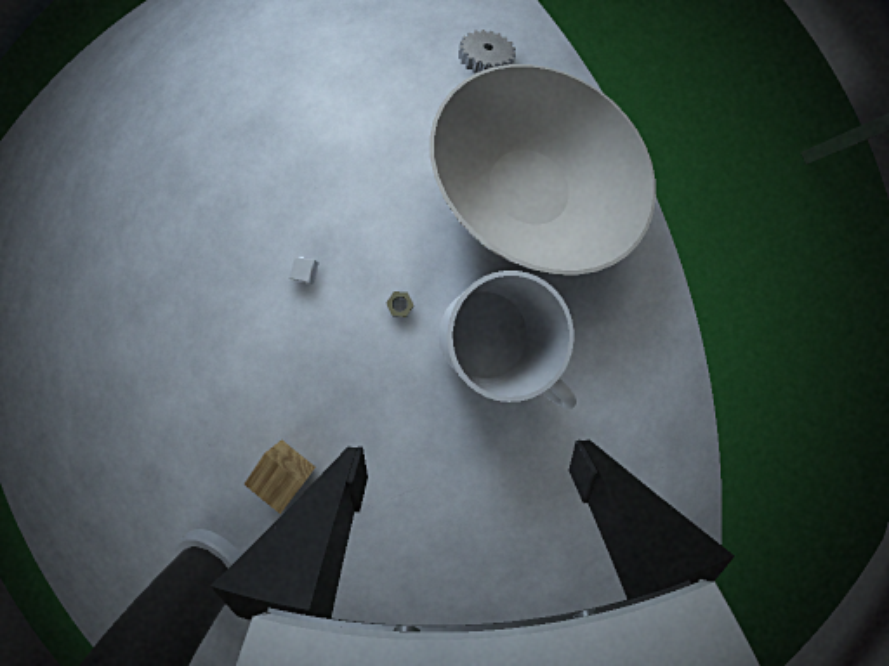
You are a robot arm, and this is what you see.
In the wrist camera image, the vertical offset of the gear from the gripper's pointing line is 25 cm up.
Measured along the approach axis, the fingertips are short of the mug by 17 cm.
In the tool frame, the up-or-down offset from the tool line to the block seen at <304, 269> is 4 cm up.
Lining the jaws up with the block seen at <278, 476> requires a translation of 14 cm left and 11 cm down.
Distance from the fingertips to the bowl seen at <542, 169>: 27 cm.
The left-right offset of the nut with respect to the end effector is 4 cm left.
